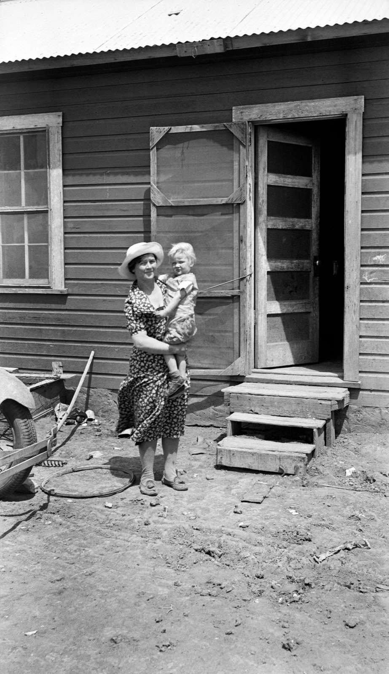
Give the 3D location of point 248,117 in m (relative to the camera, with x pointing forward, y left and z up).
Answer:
(6.37, -0.52, 2.10)

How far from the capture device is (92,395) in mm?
7309

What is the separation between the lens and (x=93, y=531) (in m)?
4.18

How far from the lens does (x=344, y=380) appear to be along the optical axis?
6234 millimetres

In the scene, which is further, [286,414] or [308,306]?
[308,306]

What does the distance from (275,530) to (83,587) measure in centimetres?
130

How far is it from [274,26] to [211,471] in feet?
13.6

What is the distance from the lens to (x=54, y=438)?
450 cm

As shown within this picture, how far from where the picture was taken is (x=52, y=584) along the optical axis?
3.47 metres

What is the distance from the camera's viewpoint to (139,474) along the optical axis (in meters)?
5.42

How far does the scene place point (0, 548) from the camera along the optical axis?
13.0 ft

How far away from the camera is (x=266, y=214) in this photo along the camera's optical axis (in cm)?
669

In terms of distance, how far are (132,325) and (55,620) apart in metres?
2.07

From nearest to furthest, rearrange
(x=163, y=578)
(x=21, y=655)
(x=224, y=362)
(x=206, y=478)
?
1. (x=21, y=655)
2. (x=163, y=578)
3. (x=206, y=478)
4. (x=224, y=362)

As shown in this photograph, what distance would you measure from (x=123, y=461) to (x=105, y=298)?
206 cm

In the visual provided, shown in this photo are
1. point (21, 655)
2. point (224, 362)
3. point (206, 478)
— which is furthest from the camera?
point (224, 362)

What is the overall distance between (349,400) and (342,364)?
1.05 m

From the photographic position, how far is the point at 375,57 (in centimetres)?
598

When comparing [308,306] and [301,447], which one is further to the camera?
[308,306]

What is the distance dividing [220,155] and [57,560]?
418cm

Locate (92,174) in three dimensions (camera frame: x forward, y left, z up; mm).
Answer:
(7102, 1093, 1735)

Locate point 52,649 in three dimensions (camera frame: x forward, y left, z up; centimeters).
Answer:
(284, 61, -134)

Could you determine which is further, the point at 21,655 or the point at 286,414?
the point at 286,414
